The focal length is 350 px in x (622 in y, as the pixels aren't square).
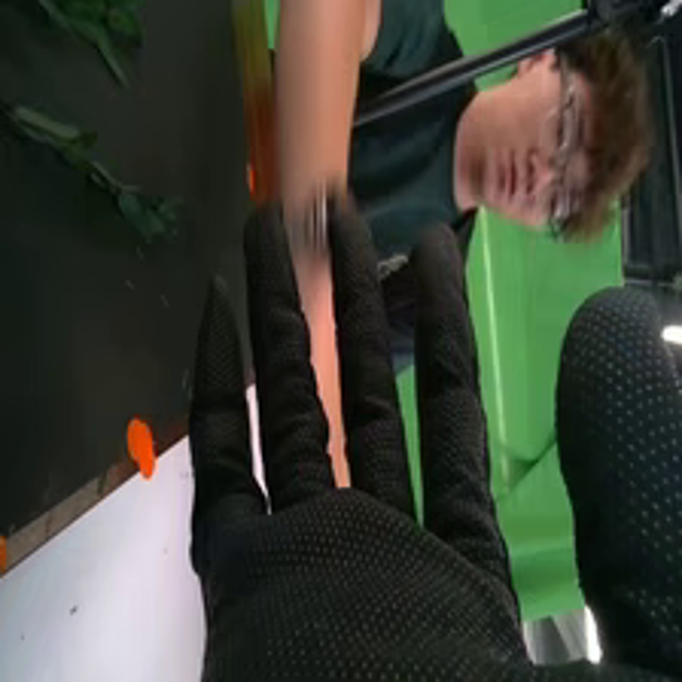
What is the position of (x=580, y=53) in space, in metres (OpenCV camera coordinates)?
(0.344, -0.234, 0.497)

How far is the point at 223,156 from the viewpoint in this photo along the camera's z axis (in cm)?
31.8

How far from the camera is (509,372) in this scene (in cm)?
134.8

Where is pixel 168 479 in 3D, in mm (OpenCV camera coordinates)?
(-106, 48, 208)

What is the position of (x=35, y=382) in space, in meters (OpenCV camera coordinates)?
(-0.125, 0.010, 0.138)

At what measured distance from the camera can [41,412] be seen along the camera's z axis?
5.48 inches

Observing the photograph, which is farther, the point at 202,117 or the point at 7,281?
the point at 202,117

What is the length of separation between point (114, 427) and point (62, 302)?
41 mm

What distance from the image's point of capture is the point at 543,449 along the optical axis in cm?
133.3

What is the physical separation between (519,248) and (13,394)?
1.471 meters

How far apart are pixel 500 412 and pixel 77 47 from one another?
4.663 ft

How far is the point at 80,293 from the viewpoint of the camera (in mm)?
162

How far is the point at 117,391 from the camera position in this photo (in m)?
0.177

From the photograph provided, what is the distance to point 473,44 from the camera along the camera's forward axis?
1.325 meters

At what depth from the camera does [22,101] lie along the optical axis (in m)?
0.144

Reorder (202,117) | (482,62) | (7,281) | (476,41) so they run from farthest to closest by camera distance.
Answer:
1. (476,41)
2. (482,62)
3. (202,117)
4. (7,281)

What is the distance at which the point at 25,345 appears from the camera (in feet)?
0.447

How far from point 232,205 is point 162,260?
0.377 feet

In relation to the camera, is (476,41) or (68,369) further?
(476,41)

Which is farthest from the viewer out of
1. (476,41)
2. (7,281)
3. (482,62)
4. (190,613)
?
(476,41)

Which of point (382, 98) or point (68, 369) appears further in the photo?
point (382, 98)

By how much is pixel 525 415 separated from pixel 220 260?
134.3 cm

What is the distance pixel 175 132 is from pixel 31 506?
0.166m
